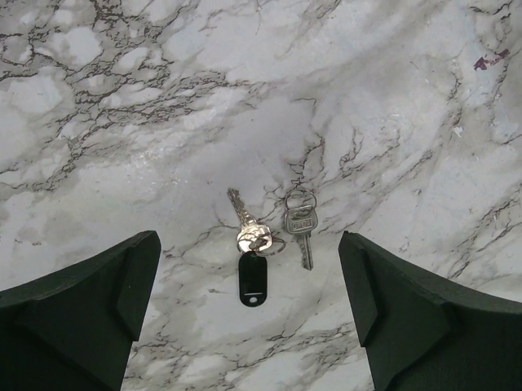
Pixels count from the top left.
Distance from the claw tips to the silver key near (254, 236) is estimated at 3.6 inches.
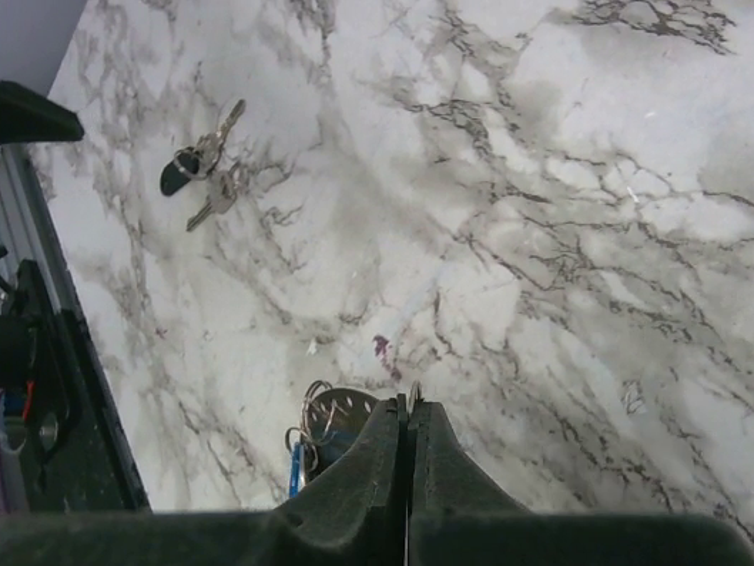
Distance from the claw tips to the small silver key near (224, 181) is estimated at 10.1 inches.
